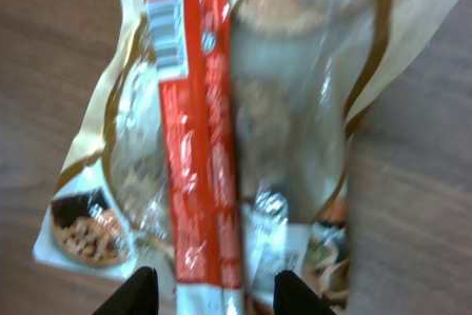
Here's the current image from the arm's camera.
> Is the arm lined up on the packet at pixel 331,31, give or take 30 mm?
No.
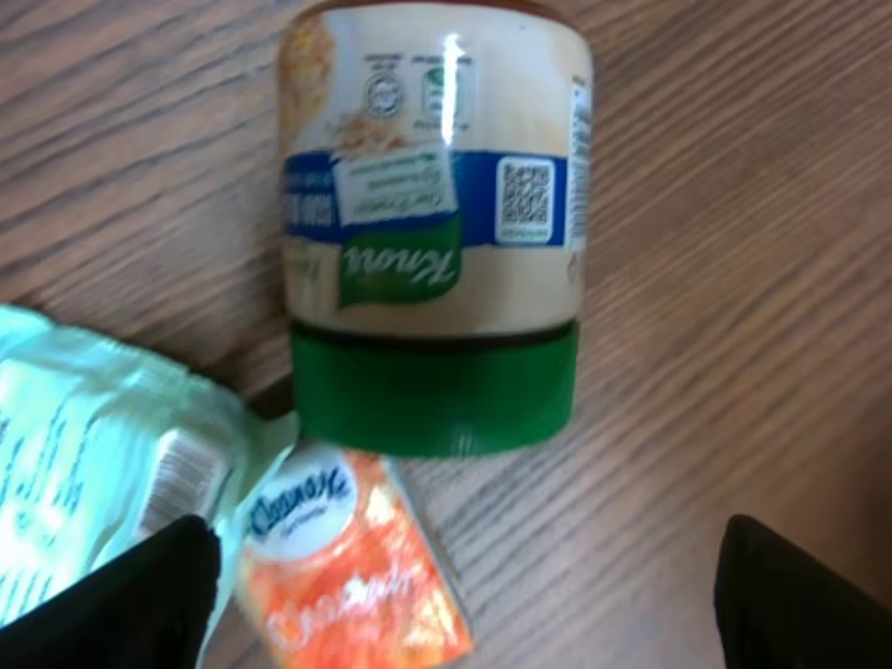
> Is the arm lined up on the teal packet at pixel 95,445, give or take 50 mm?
No.
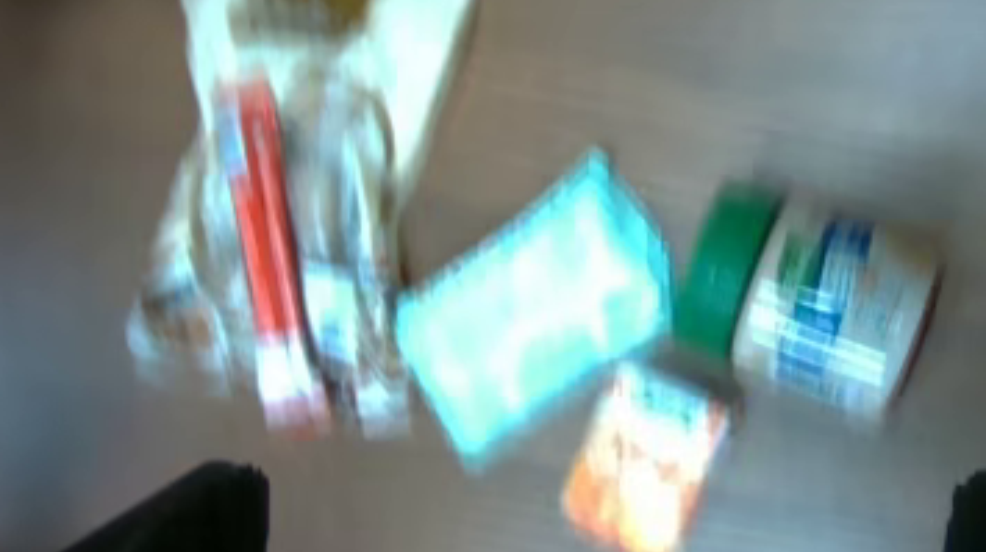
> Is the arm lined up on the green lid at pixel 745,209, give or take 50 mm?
No.
